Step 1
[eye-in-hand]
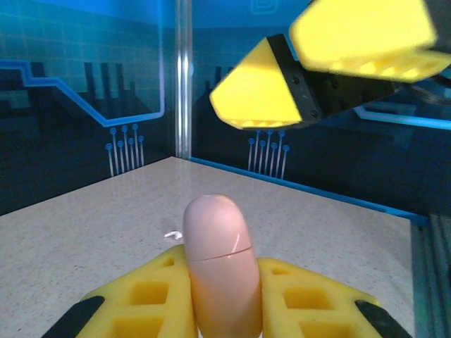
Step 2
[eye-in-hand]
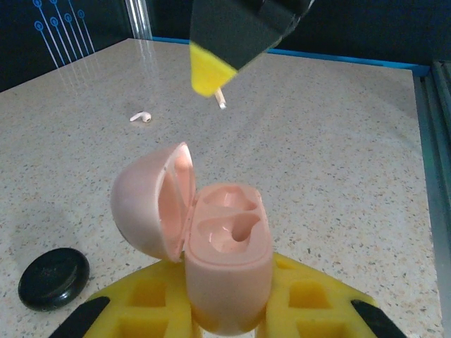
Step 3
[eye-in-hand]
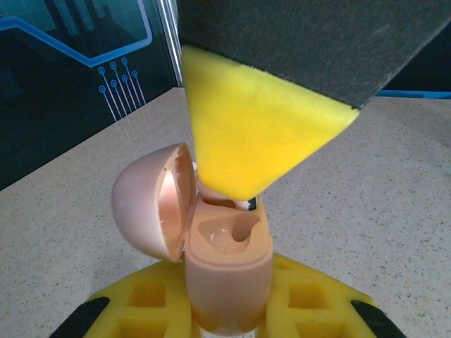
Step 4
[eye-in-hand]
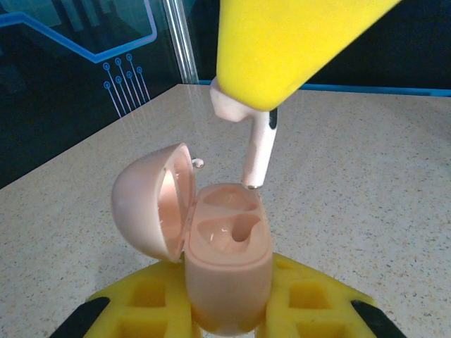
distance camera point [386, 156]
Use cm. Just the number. 40.3
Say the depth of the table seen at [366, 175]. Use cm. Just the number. 37.8
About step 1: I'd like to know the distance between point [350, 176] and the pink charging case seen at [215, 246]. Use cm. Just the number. 71.3
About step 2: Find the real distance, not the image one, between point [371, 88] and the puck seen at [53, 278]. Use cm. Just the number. 51.6
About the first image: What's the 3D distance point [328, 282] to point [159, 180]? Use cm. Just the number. 70.8
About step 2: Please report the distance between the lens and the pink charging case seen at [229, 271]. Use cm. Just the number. 5.4
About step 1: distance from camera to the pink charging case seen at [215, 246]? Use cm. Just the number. 7.2
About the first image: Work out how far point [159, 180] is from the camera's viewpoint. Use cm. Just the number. 74.6
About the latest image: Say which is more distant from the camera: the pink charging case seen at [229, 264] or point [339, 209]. point [339, 209]
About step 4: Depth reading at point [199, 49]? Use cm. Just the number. 82.1
